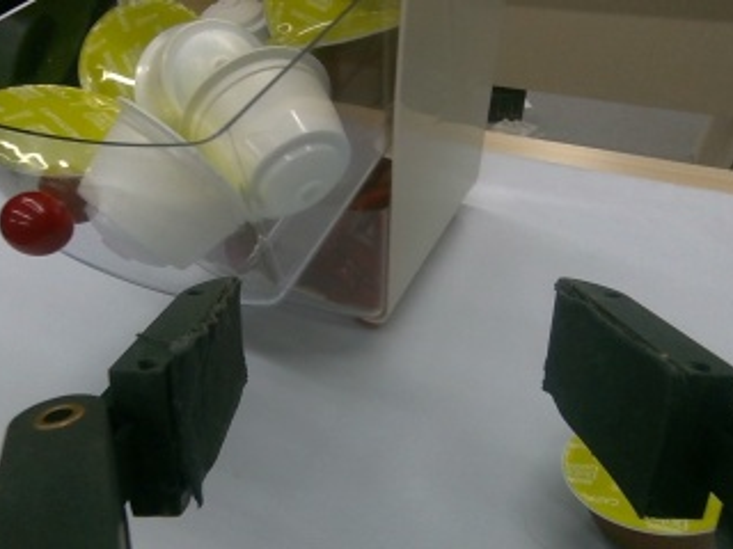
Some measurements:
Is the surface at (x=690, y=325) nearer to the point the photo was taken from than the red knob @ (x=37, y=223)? No
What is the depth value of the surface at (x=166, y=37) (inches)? I'd say 6.6 in.
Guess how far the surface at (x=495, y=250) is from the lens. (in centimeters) The surface at (x=495, y=250) sits about 31.2 cm away.
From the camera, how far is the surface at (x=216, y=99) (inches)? I'd say 5.6 in.
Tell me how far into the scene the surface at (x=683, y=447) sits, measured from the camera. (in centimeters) 7.1 cm.
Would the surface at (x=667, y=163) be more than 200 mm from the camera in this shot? Yes
